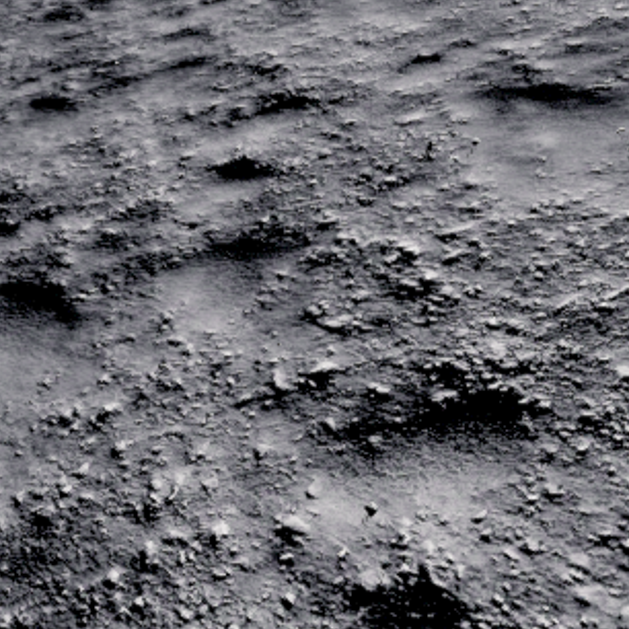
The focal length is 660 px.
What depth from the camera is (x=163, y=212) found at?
5462 mm

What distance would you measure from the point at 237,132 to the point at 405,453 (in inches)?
159

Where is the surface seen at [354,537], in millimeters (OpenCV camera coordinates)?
(178, 981, 2803)

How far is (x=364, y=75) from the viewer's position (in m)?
6.29

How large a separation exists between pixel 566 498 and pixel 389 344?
129 centimetres

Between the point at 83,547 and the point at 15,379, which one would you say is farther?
the point at 15,379

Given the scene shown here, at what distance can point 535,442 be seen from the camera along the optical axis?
2.89m

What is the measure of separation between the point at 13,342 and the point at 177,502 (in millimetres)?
2192

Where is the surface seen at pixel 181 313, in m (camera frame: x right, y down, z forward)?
(-0.87, 0.01, 4.37)

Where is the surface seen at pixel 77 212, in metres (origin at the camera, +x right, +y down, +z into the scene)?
(-2.08, -0.87, 5.91)

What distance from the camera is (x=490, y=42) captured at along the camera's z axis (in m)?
6.04

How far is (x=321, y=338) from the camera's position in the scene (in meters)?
3.81

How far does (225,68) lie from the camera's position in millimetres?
7457

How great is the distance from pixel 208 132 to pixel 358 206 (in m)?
2.30

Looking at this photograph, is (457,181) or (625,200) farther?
(457,181)

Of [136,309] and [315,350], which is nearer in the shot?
[315,350]

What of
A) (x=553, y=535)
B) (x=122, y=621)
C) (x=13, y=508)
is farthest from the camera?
(x=13, y=508)

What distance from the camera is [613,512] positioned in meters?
2.55

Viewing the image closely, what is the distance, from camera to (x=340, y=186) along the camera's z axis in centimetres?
498

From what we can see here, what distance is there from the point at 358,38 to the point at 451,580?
5916 mm

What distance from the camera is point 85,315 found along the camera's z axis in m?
4.69

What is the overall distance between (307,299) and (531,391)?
1543 millimetres

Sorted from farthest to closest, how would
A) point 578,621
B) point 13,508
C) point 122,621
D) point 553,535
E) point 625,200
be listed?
point 625,200, point 13,508, point 122,621, point 553,535, point 578,621
